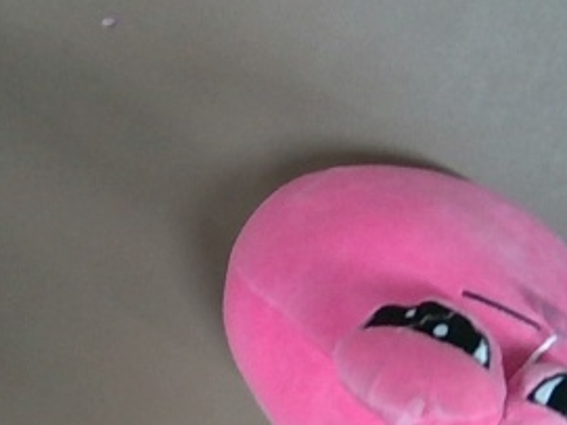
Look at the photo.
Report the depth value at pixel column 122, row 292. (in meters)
0.457 meters

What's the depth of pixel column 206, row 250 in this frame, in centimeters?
44.6 centimeters

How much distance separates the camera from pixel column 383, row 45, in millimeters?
415 millimeters

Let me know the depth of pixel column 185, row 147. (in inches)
17.2 inches

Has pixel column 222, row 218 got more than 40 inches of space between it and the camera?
no

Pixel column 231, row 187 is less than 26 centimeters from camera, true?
no

